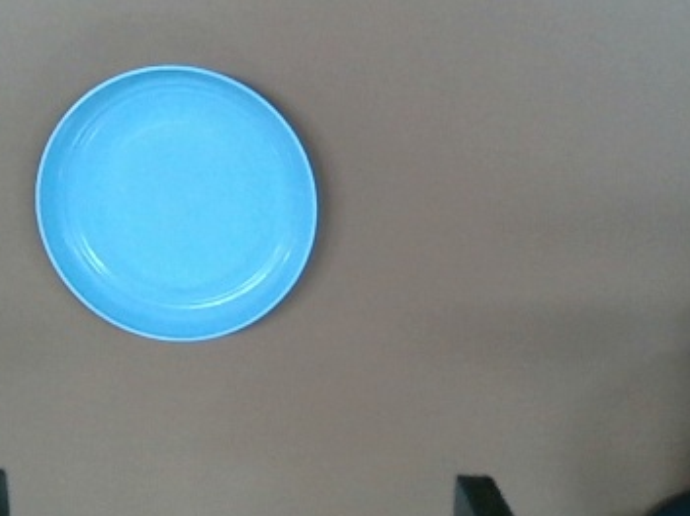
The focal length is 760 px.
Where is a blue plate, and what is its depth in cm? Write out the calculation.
Location: (176, 202)
Edge pixels: (36, 203), (317, 203)
Apparent size = 317 - 36 = 281 px
Physical size: about 20.2 cm
Distance from the camera = focal length * physical size / apparent size = 760 * 20.2 / 281 = 54.6 cm
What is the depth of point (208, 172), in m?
0.545
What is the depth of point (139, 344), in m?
0.583
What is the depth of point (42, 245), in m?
0.568
